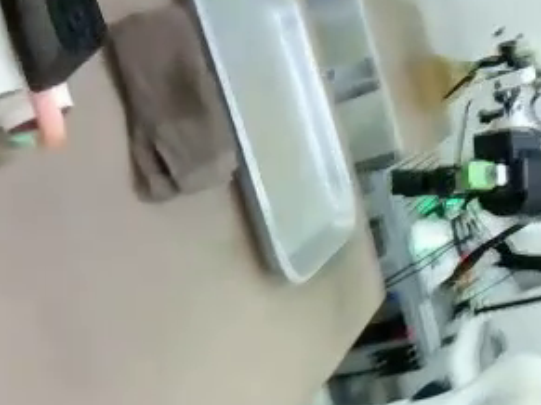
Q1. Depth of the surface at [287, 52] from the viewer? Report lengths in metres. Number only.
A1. 0.942

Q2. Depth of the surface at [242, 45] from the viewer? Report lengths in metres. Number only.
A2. 0.803

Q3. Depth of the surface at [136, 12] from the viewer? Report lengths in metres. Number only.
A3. 0.602

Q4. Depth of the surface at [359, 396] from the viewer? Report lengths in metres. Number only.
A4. 2.345

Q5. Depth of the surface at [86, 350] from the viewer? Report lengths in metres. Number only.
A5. 0.436

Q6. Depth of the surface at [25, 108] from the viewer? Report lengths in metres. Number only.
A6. 0.366

